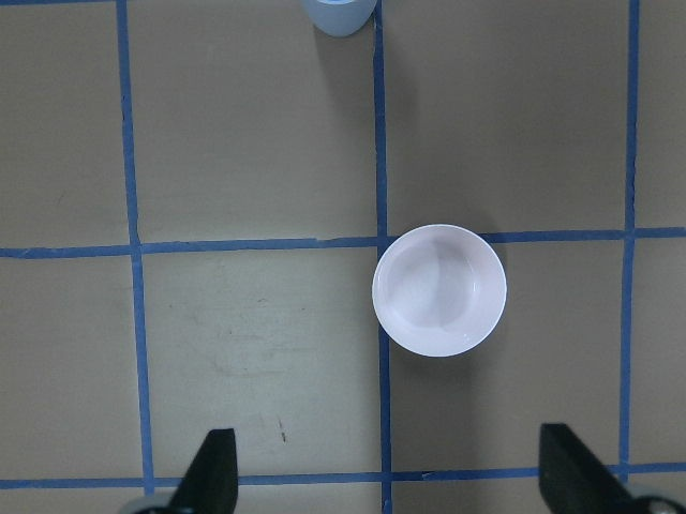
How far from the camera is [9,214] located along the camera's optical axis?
478mm

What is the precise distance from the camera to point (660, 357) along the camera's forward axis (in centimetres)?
49.0

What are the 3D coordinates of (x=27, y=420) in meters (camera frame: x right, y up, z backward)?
(-0.319, -0.162, -0.495)

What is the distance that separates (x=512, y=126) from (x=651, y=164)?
0.454 ft

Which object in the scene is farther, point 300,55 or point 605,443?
point 605,443

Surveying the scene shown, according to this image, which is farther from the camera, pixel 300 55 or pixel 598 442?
pixel 598 442

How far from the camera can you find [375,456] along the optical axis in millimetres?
499

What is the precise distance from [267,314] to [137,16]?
12.01 inches

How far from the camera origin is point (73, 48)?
0.465 m

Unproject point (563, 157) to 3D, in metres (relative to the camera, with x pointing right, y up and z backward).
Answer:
(0.207, 0.097, -0.474)

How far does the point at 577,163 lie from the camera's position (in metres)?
0.475

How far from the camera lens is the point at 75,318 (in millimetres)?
487

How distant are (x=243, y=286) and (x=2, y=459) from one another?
0.997 ft

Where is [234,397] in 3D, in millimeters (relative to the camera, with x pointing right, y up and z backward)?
(-111, -138, -494)

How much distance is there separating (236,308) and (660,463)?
454 millimetres

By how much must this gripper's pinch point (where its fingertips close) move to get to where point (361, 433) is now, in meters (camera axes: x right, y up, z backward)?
(0.003, -0.117, -0.336)

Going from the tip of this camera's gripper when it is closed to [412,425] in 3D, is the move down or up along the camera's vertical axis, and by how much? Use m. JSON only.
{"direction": "down", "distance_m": 0.109}

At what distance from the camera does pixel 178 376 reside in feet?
1.613

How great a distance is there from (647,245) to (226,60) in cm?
44.1

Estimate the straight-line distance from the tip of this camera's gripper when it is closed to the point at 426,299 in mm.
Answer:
329

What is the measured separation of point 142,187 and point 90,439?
10.14 inches

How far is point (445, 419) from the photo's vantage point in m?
0.496

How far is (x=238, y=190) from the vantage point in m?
0.476

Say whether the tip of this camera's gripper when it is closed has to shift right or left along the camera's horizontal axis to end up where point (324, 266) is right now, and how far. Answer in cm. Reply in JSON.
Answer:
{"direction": "left", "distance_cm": 3.3}
